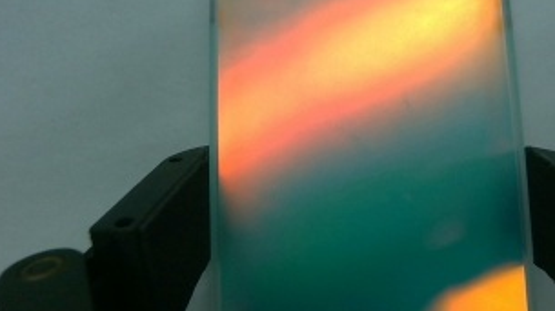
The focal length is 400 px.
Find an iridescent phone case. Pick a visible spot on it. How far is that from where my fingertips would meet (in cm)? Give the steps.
Where the fingertips would meet: at (368, 168), depth ≈ 11.4 cm
Iridescent phone case: at (368, 179), depth ≈ 8.8 cm
Ahead = object depth - fingertip depth = 8.8 - 11.4 = -2.6 cm
Right of the fingertips ≈ -0.2 cm
Down from the fingertips ≈ 0.1 cm
Straight-line distance = sqrt(ahead^2 + right^2 + down^2) = sqrt((-2.6)^2 + (-0.2)^2 + 0.1^2) = 2.6 cm
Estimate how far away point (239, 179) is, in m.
0.088
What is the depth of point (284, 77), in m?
0.091
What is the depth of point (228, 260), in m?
0.086
